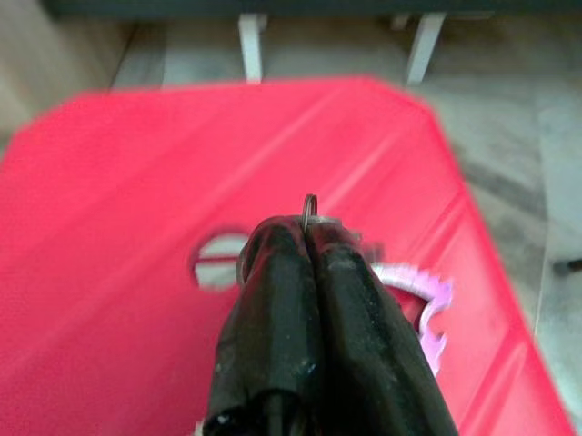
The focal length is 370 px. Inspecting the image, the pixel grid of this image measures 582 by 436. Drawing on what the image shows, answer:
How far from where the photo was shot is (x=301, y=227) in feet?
0.297

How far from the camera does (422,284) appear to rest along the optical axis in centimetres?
15.8

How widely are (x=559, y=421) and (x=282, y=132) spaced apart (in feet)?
0.608

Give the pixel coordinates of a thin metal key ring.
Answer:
(311, 206)

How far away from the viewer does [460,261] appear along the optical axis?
171 millimetres

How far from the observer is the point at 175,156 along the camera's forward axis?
0.207m

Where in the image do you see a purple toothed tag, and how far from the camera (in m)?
[437,295], 0.156 m

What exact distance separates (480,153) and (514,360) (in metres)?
0.747

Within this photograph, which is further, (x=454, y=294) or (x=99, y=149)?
(x=99, y=149)

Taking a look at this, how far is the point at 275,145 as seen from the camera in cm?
21.1

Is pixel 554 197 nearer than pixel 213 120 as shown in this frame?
No

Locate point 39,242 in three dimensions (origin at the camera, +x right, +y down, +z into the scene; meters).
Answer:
(-0.120, 0.013, 0.178)

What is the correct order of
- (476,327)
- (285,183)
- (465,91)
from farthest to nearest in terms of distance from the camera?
(465,91)
(285,183)
(476,327)

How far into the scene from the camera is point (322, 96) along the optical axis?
0.234 meters

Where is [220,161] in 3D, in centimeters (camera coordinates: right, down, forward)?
(-3.6, -3.1, 20.4)

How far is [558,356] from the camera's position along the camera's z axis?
0.561 meters

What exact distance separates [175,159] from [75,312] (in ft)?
0.304

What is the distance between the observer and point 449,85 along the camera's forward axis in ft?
2.924
